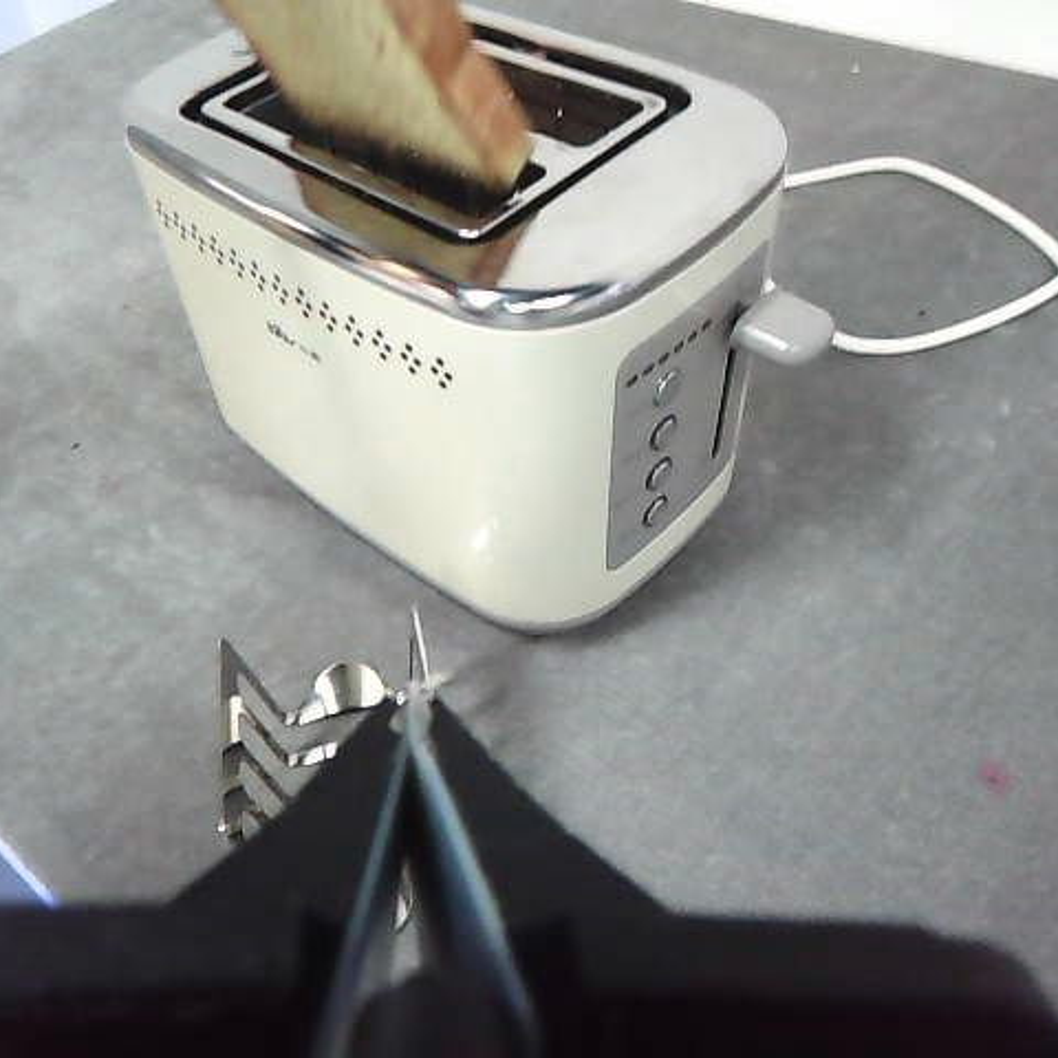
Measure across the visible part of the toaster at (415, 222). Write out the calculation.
Physical size ≈ 27.8 cm
Edges: (173, 61), (737, 437)
Size in the image = √((737 - 173)² + (437 - 61)²) = 678 px
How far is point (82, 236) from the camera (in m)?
0.68
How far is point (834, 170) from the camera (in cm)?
62.9
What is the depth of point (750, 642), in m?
0.41
